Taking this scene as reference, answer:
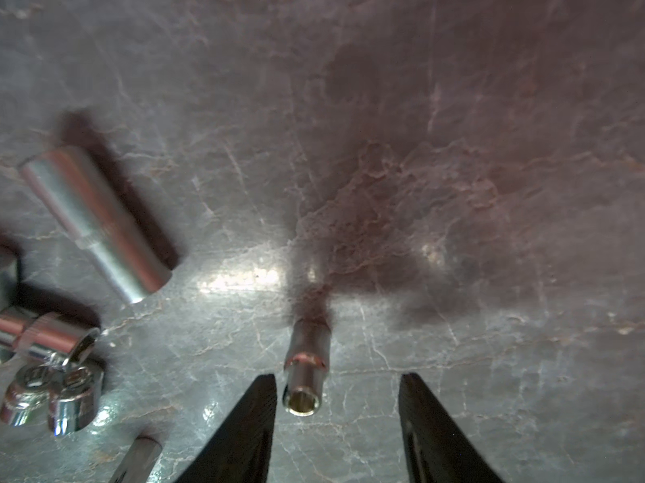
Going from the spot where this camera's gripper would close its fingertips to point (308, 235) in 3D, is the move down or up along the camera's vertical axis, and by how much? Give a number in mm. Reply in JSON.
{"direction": "up", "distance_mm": 51}

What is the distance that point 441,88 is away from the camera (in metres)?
0.07

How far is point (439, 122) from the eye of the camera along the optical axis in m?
0.08

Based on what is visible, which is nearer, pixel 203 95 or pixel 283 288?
pixel 203 95

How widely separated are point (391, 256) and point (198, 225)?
0.07 meters

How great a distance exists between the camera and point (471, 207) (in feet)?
0.29

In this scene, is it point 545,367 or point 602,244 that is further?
point 545,367

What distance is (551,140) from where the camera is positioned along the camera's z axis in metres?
0.08

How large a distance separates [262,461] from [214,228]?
71mm

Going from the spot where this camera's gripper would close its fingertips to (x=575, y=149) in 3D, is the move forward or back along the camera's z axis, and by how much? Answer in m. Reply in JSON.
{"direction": "back", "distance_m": 0.017}

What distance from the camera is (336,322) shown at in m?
0.11

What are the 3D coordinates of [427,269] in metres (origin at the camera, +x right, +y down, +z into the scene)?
(0.039, 0.009, 0.099)

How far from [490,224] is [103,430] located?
0.693 feet

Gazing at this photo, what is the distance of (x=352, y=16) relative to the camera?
70mm

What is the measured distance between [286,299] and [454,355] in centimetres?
7.5

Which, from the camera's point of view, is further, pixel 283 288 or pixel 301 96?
pixel 283 288

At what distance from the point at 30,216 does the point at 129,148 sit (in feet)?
0.16

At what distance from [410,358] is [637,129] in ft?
0.34

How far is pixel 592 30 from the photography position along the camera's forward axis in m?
0.07

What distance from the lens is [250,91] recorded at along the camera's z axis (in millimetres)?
80

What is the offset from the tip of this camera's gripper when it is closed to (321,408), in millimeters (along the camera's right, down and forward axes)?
(-4, 28, 39)

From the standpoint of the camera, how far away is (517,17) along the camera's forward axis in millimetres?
68

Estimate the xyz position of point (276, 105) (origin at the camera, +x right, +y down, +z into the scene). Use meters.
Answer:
(-0.014, -0.038, 0.081)

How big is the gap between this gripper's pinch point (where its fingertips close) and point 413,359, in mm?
41

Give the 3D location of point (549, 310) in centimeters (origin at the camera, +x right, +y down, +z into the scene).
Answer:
(8.9, 2.5, 10.3)
